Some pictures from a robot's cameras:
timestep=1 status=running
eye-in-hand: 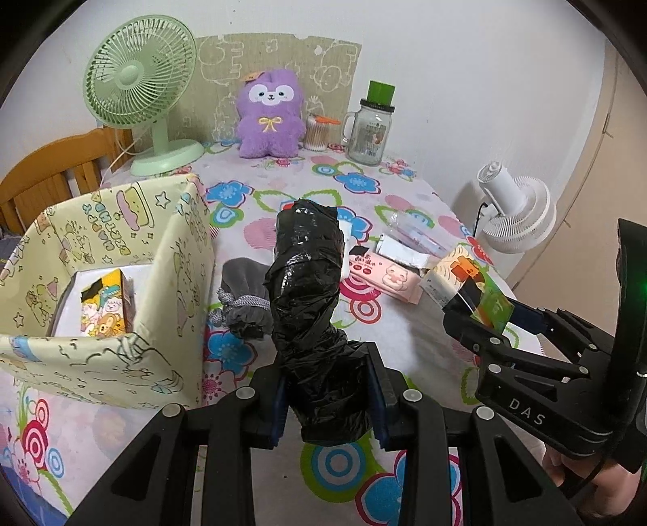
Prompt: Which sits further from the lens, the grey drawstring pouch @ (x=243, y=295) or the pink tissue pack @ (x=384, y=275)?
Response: the pink tissue pack

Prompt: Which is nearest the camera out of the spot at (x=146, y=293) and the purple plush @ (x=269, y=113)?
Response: the spot at (x=146, y=293)

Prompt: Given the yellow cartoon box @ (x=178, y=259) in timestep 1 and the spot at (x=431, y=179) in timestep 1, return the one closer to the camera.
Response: the yellow cartoon box @ (x=178, y=259) in timestep 1

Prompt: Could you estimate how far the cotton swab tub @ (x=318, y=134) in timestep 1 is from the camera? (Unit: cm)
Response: roughly 46.9 centimetres

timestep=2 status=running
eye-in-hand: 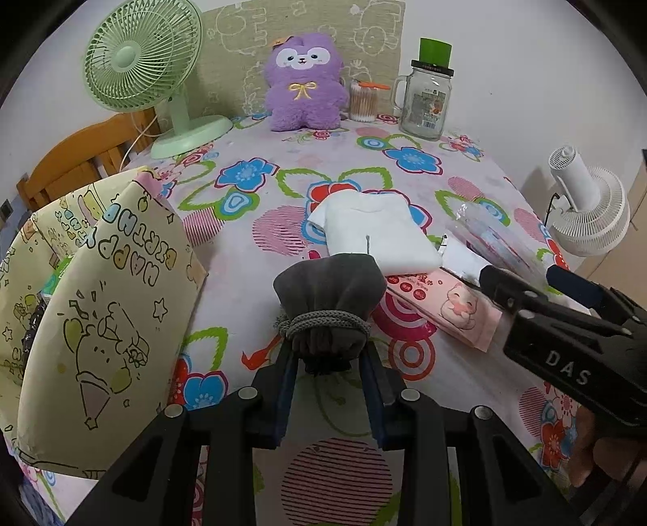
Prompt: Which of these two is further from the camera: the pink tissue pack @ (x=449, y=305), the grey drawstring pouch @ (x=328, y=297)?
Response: the pink tissue pack

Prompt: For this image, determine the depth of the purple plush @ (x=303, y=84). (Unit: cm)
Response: roughly 29.8 centimetres

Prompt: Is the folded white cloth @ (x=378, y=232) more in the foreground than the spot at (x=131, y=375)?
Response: no

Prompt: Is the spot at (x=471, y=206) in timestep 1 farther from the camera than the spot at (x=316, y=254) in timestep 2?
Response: yes

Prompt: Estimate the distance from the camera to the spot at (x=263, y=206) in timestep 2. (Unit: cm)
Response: roughly 22.4 centimetres

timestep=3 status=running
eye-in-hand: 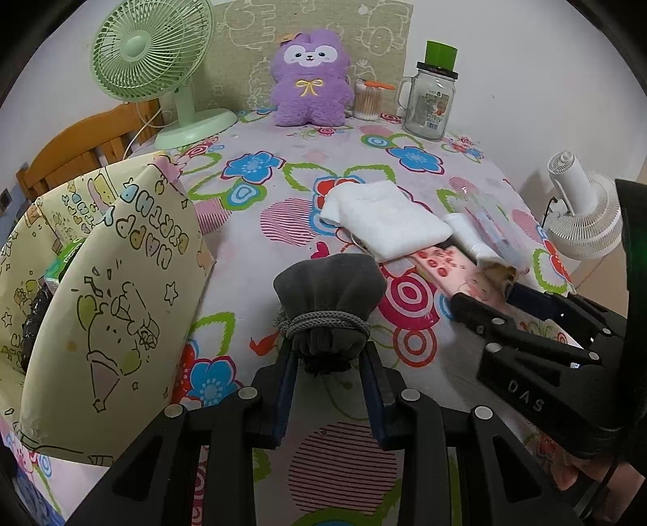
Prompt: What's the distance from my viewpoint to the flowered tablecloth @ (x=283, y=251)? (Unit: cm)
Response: roughly 18.7 centimetres

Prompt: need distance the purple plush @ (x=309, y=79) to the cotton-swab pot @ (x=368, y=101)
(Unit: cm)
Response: roughly 12.2 centimetres

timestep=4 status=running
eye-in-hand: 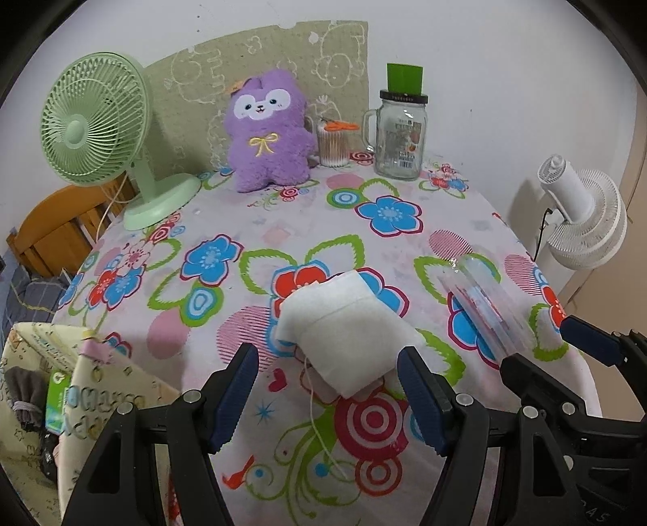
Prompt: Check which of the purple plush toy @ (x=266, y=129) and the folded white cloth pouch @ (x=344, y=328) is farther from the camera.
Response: the purple plush toy

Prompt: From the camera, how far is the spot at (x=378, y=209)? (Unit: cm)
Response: roughly 30.1 centimetres

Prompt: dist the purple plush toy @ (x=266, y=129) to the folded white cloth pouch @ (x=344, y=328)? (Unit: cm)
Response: roughly 30.0 centimetres

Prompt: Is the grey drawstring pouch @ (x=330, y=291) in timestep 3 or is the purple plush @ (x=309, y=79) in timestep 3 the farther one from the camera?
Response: the purple plush

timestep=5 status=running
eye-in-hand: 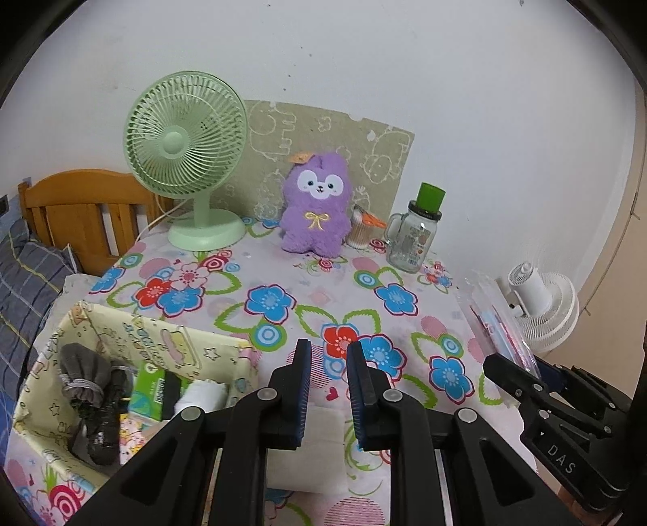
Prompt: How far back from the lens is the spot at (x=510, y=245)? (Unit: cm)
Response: roughly 63.2 centimetres

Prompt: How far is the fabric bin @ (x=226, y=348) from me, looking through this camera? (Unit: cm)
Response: roughly 18.1 centimetres

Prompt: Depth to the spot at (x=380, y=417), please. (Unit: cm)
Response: roughly 7.4 centimetres

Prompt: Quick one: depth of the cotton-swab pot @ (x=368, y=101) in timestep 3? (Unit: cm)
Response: roughly 36.2 centimetres

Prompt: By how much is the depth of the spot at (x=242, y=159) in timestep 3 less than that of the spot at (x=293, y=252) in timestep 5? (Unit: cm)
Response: 20.2 centimetres

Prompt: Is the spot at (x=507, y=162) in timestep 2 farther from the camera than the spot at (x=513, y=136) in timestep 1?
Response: no

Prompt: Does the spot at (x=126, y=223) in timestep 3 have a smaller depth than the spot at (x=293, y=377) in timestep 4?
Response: yes

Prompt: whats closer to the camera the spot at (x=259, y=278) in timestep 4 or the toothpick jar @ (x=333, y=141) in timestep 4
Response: the spot at (x=259, y=278) in timestep 4

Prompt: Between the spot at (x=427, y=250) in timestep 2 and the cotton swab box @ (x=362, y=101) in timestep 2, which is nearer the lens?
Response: the spot at (x=427, y=250) in timestep 2

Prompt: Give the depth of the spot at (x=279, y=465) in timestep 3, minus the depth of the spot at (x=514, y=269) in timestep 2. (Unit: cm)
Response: -5.6 centimetres

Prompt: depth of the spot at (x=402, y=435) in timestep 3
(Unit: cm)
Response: roughly 6.4 centimetres

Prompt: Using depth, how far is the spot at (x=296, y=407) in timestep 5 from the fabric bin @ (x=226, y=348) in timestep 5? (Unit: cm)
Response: roughly 12.6 centimetres

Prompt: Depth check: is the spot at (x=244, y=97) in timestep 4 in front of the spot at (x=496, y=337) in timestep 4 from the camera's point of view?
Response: no

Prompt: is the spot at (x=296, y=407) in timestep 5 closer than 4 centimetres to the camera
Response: no

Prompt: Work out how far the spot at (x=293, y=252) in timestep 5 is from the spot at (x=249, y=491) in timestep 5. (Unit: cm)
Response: roughly 45.5 centimetres

